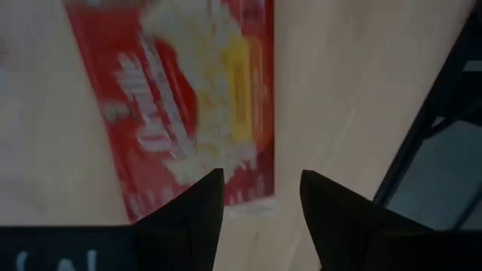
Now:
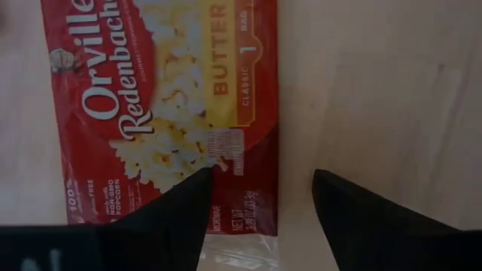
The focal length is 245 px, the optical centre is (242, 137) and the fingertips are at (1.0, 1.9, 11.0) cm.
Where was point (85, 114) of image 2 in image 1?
[140, 146]
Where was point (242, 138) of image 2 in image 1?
[255, 147]
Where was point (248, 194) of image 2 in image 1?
[258, 178]
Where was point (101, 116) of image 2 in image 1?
[155, 148]
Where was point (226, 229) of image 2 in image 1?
[245, 199]
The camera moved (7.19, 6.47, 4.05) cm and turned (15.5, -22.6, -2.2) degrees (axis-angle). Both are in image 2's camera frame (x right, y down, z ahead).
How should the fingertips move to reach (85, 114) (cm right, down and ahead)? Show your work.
Same point in image 1: (140, 146)
Lens distortion: small
Without the rotation = (140, 146) rotated by (-15.5, 22.6, 2.2) degrees = (239, 210)
Shift in x = 239 - 85 = 154 px
Pixels from centre = 239 - 242 = -3 px
Depth = (focal length * move right - pixels from centre * move ahead) / shift = (245 * 7.19 - (-3) * 4.05) / 154 = (1761.55 - (-12.15)) / 154 = 1773.7 / 154 = 11.5 cm
Right of the camera = (x - centre x) * depth / focal length = (85 - 242) * 11.5 / 245 = -7.4 cm
Down from the camera = (y - centre y) * depth / focal length = (114 - 137) * 11.5 / 245 = -1.1 cm
From the fingertips = (right, down, depth) - fingertips = (-7.4, -1.1, 11.5) - (1.0, 1.9, 11.0) = (-8.4, -3.0, 0.5) cm
Between the fingers? no
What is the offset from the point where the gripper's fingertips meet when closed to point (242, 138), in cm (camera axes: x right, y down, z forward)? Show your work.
Same point in image 1: (255, 147)
Lens distortion: small
Without the rotation = (255, 147) rotated by (-15.5, 22.6, 2.2) degrees = (362, 225)
Shift in x = 362 - 242 = 120 px
Pixels from centre = 362 - 242 = 120 px
Depth = (focal length * move right - pixels from centre * move ahead) / shift = (245 * 7.19 - 120 * 4.05) / 120 = (1761.55 - 486) / 120 = 1275.55 / 120 = 10.6 cm
Right of the camera = (x - centre x) * depth / focal length = (242 - 242) * 10.6 / 245 = 0.0 cm
Down from the camera = (y - centre y) * depth / focal length = (138 - 137) * 10.6 / 245 = 0.0 cm
From the fingertips = (right, down, depth) - fingertips = (0.0, 0.0, 10.6) - (1.0, 1.9, 11.0) = (-1.0, -1.9, -0.4) cm
Between the fingers? no
